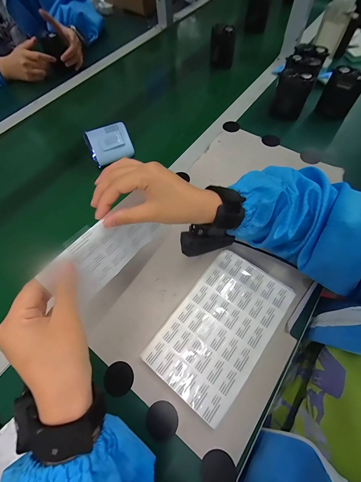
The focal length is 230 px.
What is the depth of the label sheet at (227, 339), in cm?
30.6
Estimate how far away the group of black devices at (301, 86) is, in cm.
49.4
